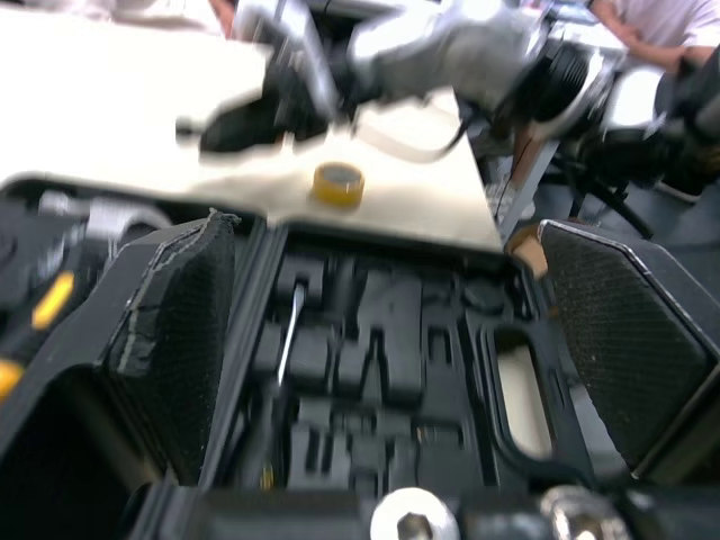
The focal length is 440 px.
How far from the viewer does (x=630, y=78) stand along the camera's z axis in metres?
0.32

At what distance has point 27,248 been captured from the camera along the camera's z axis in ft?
0.91

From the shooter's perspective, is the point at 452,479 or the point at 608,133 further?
the point at 608,133

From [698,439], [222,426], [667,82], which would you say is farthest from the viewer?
[667,82]

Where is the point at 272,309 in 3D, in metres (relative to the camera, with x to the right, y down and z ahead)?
(-0.056, 0.026, 0.285)

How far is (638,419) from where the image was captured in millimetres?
69

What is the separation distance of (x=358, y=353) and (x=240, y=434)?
8.4 cm

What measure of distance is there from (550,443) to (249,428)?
6.57 inches

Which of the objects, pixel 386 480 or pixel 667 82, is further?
pixel 667 82

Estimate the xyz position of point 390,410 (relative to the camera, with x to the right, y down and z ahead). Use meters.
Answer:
(0.017, 0.081, 0.253)

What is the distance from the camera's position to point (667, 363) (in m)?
0.06

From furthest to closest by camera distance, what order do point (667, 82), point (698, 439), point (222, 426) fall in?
point (667, 82), point (222, 426), point (698, 439)

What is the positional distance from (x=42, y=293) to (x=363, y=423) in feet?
0.66

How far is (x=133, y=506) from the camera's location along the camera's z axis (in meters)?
0.07

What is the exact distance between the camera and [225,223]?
93 millimetres

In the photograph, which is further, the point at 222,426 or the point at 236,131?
the point at 236,131

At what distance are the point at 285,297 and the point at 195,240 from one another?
0.711 ft

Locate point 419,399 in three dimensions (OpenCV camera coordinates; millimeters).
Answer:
(34, 76, 258)

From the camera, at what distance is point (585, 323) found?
0.08m

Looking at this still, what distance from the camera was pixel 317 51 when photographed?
0.30m

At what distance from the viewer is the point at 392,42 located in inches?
12.14

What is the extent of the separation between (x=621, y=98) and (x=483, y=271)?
0.16 meters
